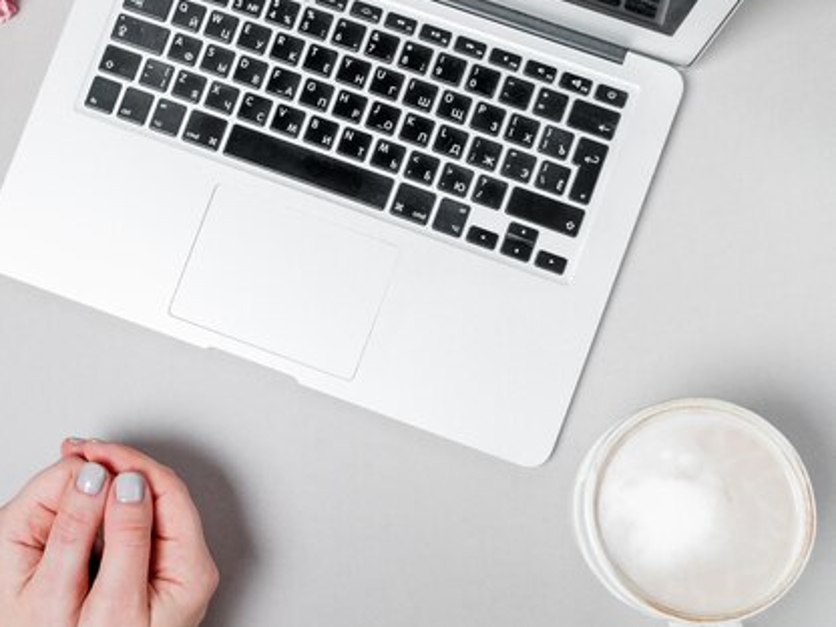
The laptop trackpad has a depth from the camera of 0.855 meters.
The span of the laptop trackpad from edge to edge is 0.102 meters.
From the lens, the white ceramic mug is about 0.808 meters away.
